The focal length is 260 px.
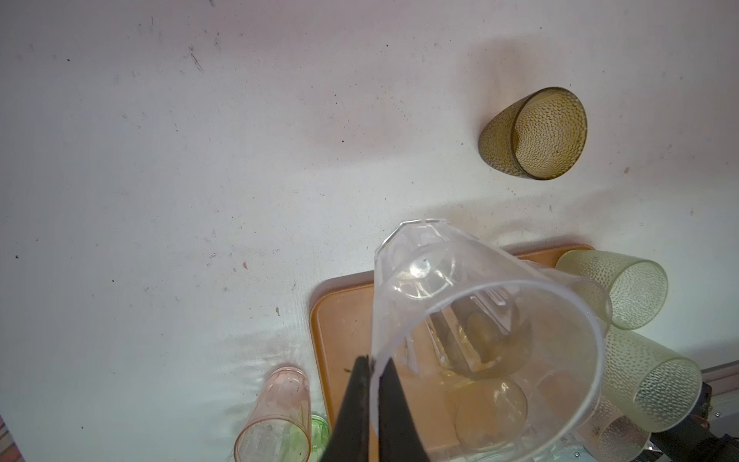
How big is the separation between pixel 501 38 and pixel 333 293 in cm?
32.3

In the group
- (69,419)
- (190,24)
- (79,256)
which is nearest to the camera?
(190,24)

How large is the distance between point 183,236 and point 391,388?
0.296 metres

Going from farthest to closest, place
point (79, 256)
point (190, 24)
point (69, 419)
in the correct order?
1. point (69, 419)
2. point (79, 256)
3. point (190, 24)

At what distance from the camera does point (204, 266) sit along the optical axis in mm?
289

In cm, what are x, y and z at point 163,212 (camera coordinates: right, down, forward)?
(-22.0, -1.4, 27.3)

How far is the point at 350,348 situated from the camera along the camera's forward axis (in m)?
0.326

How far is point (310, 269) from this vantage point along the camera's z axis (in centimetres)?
30.4

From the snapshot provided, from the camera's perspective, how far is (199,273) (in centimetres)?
29.0

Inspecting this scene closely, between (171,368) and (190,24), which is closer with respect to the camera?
(190,24)

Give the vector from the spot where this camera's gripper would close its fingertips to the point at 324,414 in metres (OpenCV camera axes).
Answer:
(-0.062, 0.182, 0.249)

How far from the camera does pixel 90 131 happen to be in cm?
25.1

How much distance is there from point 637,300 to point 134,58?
555 mm

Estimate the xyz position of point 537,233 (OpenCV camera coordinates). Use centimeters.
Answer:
(21.3, 0.7, 33.2)

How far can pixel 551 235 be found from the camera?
0.335 m

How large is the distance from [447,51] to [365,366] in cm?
30.1

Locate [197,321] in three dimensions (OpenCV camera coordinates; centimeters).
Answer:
(-20.2, 10.3, 30.0)

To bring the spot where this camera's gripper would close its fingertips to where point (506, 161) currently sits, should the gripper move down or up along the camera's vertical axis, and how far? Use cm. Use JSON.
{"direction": "up", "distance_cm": 10.8}

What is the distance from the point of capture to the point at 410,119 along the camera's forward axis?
11.20 inches

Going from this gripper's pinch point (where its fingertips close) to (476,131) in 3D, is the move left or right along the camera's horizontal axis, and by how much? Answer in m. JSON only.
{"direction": "right", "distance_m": 0.121}

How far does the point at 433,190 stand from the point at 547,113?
0.425ft

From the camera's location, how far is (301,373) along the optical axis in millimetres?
326

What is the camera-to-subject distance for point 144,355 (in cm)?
30.0

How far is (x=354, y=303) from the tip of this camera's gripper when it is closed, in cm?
22.5

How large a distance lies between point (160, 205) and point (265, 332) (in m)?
0.173

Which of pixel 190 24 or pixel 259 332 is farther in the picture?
pixel 259 332

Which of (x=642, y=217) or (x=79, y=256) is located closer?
(x=79, y=256)
